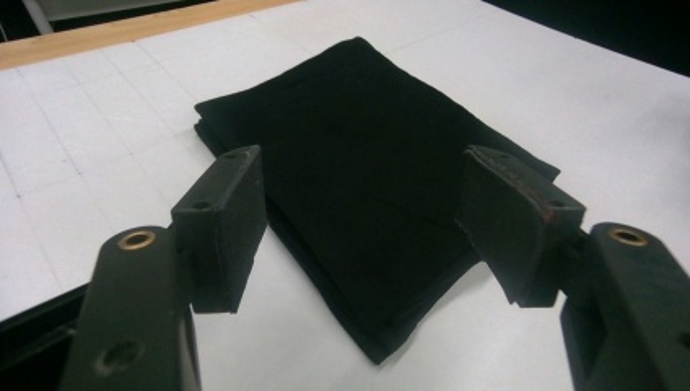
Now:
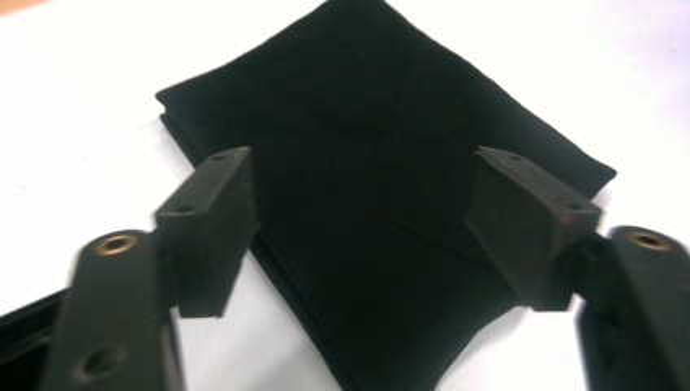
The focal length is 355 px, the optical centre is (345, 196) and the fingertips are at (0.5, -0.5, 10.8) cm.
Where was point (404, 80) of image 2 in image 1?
[391, 102]
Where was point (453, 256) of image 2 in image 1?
[431, 223]
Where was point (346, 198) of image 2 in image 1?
[345, 182]
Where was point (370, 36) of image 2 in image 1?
[364, 71]
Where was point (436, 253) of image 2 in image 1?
[418, 220]
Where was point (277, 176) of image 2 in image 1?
[290, 166]
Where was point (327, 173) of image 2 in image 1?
[330, 164]
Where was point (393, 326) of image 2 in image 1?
[385, 268]
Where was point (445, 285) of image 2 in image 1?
[425, 242]
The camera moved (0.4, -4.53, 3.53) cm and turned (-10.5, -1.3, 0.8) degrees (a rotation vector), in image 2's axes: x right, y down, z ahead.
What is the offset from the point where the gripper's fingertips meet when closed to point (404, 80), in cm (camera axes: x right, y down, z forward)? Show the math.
Same point in image 1: (391, 102)
Lens distortion: small
Without the rotation = (391, 102) rotated by (10.5, 1.3, -0.8) degrees = (401, 27)
Disparity in y = 27 - 80 = -53 px
Pixels from centre = 27 - 196 = -169 px
Depth = (focal length * move down - pixels from centre * move ahead) / disparity = (355 * (-4.53) - (-169) * 3.53) / (-53) = (-1608.15 - (-596.57)) / (-53) = -1011.58 / (-53) = 19.1 cm
Right of the camera = (x - centre x) * depth / focal length = (404 - 345) * 19.1 / 355 = 3.2 cm
Down from the camera = (y - centre y) * depth / focal length = (80 - 196) * 19.1 / 355 = -6.2 cm
Offset = (right, down, depth) - fingertips = (3.2, -6.2, 19.1) - (0.5, -0.5, 10.8) = (2.7, -5.7, 8.3) cm
Would closing now pinch that exact spot? no
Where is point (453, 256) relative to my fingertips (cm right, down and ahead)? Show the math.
Same point in image 1: (431, 223)
Lens distortion: small
Without the rotation = (431, 223) rotated by (10.5, 1.3, -0.8) degrees = (440, 156)
Disparity in y = 156 - 256 = -100 px
Pixels from centre = 156 - 196 = -40 px
Depth = (focal length * move down - pixels from centre * move ahead) / disparity = (355 * (-4.53) - (-40) * 3.53) / (-100) = (-1608.15 - (-141.2)) / (-100) = -1466.95 / (-100) = 14.7 cm
Right of the camera = (x - centre x) * depth / focal length = (453 - 345) * 14.7 / 355 = 4.5 cm
Down from the camera = (y - centre y) * depth / focal length = (256 - 196) * 14.7 / 355 = 2.5 cm
Offset = (right, down, depth) - fingertips = (4.5, 2.5, 14.7) - (0.5, -0.5, 10.8) = (4.0, 3.0, 3.9) cm
Would closing now pinch that exact spot? no
